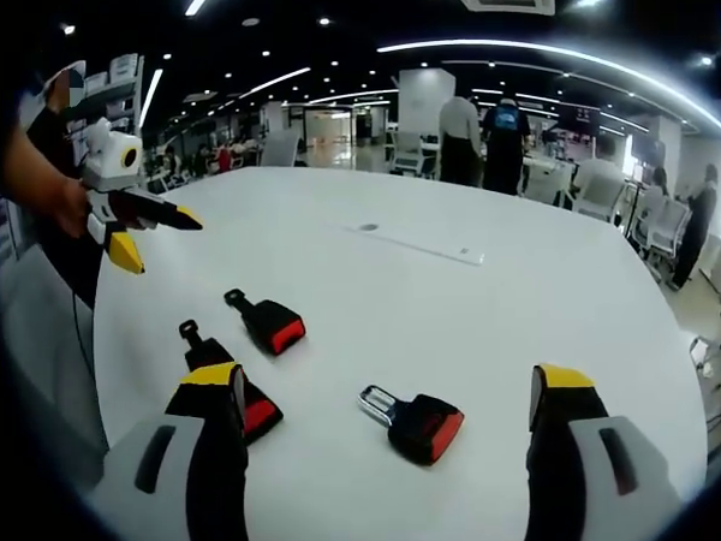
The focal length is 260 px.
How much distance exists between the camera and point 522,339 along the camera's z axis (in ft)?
0.871

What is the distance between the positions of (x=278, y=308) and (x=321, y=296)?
3.23 inches

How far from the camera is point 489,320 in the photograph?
0.303 m

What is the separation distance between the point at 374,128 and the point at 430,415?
6371 millimetres

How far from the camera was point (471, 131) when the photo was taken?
230.0 centimetres

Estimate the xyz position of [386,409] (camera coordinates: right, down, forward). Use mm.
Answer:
(21, 125, 204)

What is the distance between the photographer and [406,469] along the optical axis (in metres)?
0.157

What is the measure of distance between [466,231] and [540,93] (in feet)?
21.041

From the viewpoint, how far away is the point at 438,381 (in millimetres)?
234

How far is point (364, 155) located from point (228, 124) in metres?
3.798

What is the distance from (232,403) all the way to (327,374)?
0.185m

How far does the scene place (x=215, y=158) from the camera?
4265mm

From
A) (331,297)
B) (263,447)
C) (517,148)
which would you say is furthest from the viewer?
(517,148)

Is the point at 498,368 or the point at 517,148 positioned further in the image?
the point at 517,148

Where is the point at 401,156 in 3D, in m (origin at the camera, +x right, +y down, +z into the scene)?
(0.513, -1.439, 2.970)

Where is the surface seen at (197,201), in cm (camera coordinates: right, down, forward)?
(-75.6, -30.4, 96.7)

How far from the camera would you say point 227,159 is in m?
4.268

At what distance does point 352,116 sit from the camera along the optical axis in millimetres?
5508

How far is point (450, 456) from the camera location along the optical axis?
0.162m

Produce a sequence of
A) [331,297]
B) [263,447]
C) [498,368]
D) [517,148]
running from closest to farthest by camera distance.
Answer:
[263,447], [498,368], [331,297], [517,148]

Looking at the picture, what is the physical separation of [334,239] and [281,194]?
0.505 meters

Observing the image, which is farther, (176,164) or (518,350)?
(176,164)

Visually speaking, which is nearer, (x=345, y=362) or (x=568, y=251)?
(x=345, y=362)
